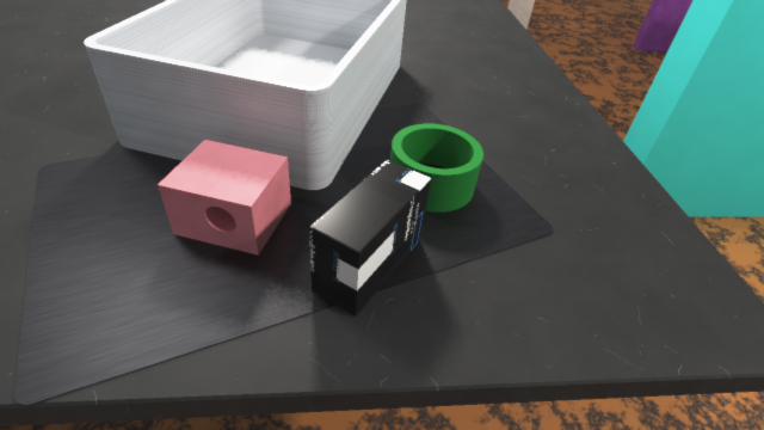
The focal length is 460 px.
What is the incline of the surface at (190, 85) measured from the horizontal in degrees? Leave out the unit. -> 90
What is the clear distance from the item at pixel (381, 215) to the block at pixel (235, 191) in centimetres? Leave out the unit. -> 6.4
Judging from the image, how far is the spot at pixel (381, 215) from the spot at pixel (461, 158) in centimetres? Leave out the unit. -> 19.4
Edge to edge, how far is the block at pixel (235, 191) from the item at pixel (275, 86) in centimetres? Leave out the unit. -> 2.7
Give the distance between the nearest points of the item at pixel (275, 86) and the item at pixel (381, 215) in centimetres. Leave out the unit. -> 7.8
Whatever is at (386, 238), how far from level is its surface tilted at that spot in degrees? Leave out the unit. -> 90
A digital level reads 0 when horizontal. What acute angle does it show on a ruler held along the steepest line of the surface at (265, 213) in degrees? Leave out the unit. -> 90
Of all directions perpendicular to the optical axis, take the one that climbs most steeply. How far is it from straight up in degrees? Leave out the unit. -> 41
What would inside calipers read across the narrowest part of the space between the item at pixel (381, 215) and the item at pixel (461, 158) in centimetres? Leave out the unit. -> 3.9
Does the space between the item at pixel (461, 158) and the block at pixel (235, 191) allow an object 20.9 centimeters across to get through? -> no
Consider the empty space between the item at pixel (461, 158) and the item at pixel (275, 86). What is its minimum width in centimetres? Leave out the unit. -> 5.6
